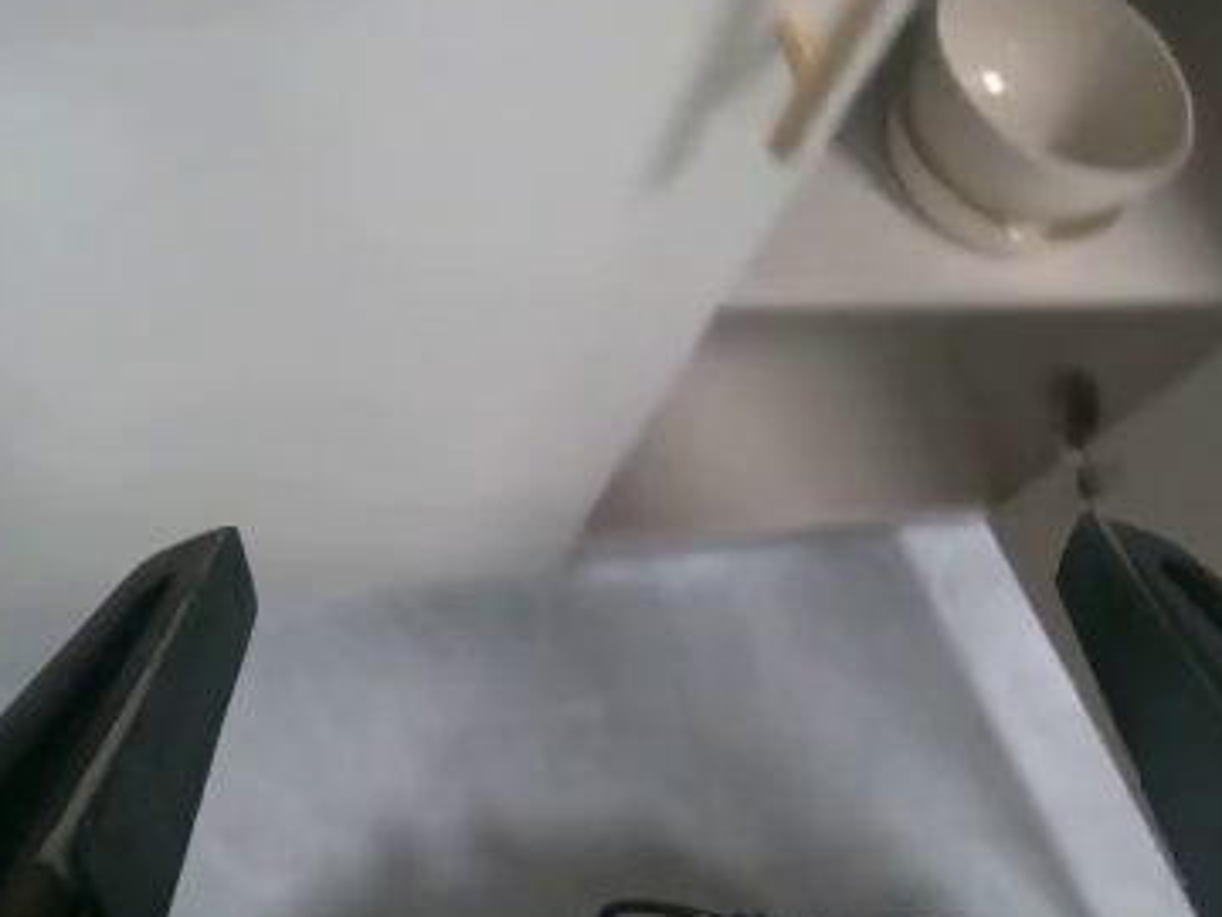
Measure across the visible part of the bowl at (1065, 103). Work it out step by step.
Real span ≈ 14.4 cm
Edge pixels: (908, 103), (1189, 103)
Apparent span = 1189 - 908 = 281 px
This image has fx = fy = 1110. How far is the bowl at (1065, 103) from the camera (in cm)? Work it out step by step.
Depth = focal length × real span / apparent span = 1110 × 14.4 / 281 = 56.9 cm
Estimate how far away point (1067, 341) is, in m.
0.78
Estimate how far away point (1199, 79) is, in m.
0.67
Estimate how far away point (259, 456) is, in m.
0.53
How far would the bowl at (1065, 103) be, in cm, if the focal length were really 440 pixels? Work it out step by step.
Depth = focal length × real span / apparent span = 440 × 14.4 / 281 = 22.5 cm
